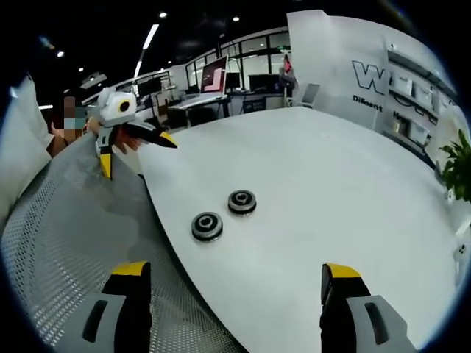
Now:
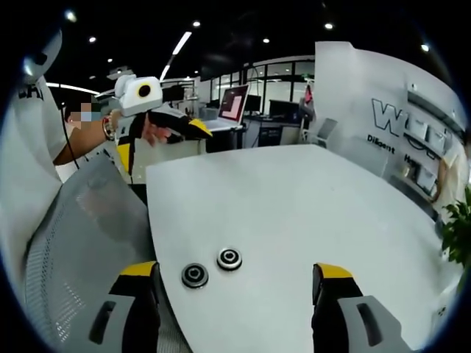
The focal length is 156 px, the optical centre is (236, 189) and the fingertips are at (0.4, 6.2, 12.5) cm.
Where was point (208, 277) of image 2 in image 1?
[222, 225]
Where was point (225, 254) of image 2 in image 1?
[237, 196]
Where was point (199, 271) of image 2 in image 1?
[210, 218]
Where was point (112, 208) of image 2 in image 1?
[106, 184]
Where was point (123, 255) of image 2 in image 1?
[121, 225]
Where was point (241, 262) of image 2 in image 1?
[255, 203]
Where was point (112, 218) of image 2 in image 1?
[106, 192]
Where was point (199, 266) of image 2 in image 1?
[210, 214]
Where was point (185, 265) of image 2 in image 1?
[194, 217]
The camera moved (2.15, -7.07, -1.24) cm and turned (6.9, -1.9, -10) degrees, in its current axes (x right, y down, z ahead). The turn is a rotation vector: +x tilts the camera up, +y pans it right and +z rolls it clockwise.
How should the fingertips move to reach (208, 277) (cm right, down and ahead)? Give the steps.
In image 1: (222, 225)
Lens distortion: too large to triangulate
Estimated depth ≈ 22.5 cm
Right of the camera ≈ -4.6 cm
Down from the camera ≈ 14.6 cm
Offset = (right, down, depth) − fingertips = (-4.6, 14.6, 22.5) − (0.4, 6.2, 12.5) = (-5.0, 8.4, 10.0) cm
Would closing now pinch that exact spot? no
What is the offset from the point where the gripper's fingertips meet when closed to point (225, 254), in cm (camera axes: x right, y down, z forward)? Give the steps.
In image 1: (237, 196)
Lens distortion: too large to triangulate
Estimated depth ≈ 24.9 cm
Right of the camera ≈ -1.9 cm
Down from the camera ≈ 11.1 cm
Offset = (right, down, depth) − fingertips = (-1.9, 11.1, 24.9) − (0.4, 6.2, 12.5) = (-2.3, 4.9, 12.4) cm
Would closing now pinch that exact spot? no
